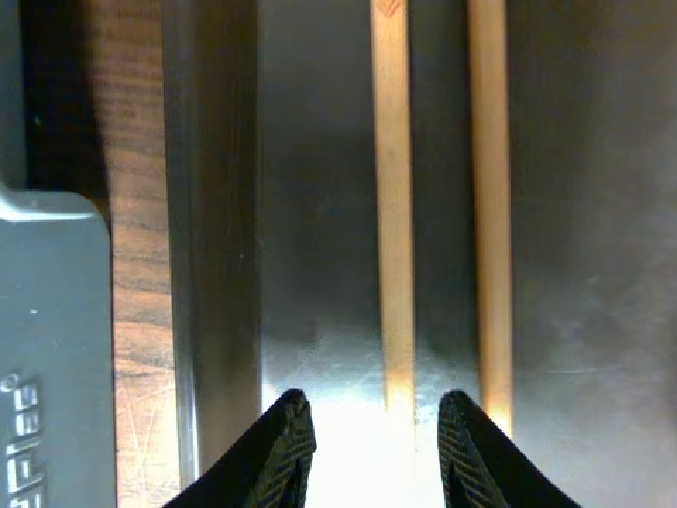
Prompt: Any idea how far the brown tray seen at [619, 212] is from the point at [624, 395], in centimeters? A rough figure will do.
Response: 5 centimeters.

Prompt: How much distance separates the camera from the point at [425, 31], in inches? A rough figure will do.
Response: 4 inches.

